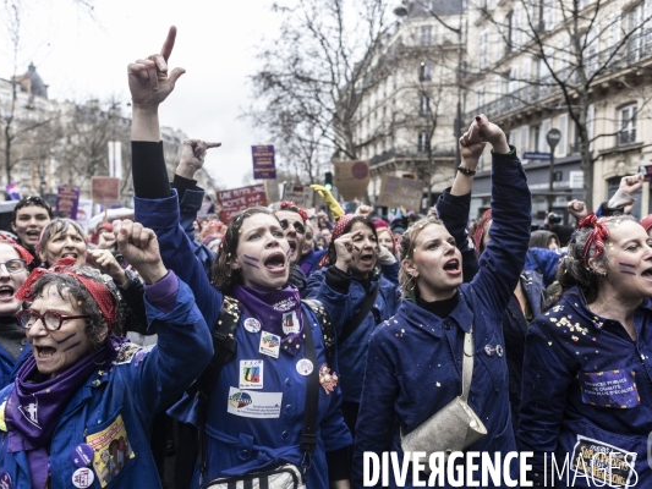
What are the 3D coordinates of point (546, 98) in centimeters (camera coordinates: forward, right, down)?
(2490, 977, -649)

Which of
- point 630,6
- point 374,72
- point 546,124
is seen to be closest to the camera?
point 630,6

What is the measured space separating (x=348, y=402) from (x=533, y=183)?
1008 inches

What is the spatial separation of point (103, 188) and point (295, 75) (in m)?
10.0

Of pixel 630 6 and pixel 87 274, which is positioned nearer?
pixel 87 274

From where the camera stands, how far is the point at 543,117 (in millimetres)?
26126

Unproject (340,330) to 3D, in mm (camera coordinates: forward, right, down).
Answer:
(3241, 85, 503)

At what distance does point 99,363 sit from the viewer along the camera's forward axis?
1.96 meters

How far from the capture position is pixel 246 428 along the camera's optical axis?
7.11ft

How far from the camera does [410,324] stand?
2444 mm

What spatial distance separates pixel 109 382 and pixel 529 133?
2832cm

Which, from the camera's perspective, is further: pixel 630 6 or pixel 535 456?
pixel 630 6

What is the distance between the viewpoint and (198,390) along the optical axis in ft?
7.40

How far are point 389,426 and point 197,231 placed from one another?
7.62m

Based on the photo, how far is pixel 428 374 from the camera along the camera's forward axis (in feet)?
7.64

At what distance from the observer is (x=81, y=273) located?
201 cm

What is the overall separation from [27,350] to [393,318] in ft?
5.01

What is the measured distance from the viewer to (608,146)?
21.4 metres

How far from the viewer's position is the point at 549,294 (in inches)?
132

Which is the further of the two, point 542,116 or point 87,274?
point 542,116

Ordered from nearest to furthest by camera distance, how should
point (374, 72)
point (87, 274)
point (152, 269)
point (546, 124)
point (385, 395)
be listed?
point (152, 269) < point (87, 274) < point (385, 395) < point (374, 72) < point (546, 124)

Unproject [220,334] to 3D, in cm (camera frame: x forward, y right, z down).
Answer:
(221, -42, 36)

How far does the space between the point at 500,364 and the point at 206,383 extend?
49.4 inches
